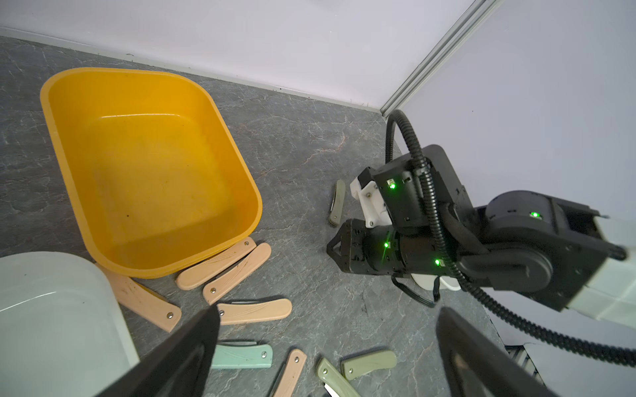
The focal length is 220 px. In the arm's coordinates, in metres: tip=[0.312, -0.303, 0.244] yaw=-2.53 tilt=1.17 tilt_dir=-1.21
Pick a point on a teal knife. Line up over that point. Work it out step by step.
Teal knife: at (241, 355)
Going straight down, the gripper lands at: (219, 352)
Offset right in the picture ≈ 0.023 m
Offset up in the picture ≈ -0.002 m
Picture right, in the arm's axes = (cos(yaw), sin(yaw)) = (cos(-2.53), sin(-2.53)) = (-0.819, -0.574)
Picture up, in the arm's axes = (-sin(yaw), cos(yaw)) = (0.574, -0.819)
Move = offset right × picture right + offset up × picture up = 0.023 × (-0.819, -0.574) + (-0.002) × (0.574, -0.819) = (-0.020, -0.012) m
Goal = tip + move = (0.312, -0.303) + (-0.020, -0.012) = (0.292, -0.315) m
Distance to move = √((-0.020)² + (-0.012)²) = 0.023 m
Lined up already (within 0.02 m)? 0.023 ≥ 0.02, so no
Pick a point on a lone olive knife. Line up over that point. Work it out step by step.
Lone olive knife: at (337, 202)
Going straight down, the gripper lands at: (219, 352)
Offset right in the picture ≈ 0.164 m
Offset up in the picture ≈ 0.239 m
Picture right, in the arm's axes = (cos(yaw), sin(yaw)) = (cos(-2.53), sin(-2.53)) = (-0.819, -0.574)
Picture up, in the arm's axes = (-sin(yaw), cos(yaw)) = (0.574, -0.819)
Move = offset right × picture right + offset up × picture up = 0.164 × (-0.819, -0.574) + 0.239 × (0.574, -0.819) = (0.003, -0.290) m
Goal = tip + move = (0.312, -0.303) + (0.003, -0.290) = (0.315, -0.593) m
Distance to move = √(0.003² + (-0.290)²) = 0.290 m
Lined up already (within 0.02 m)? 0.290 ≥ 0.02, so no
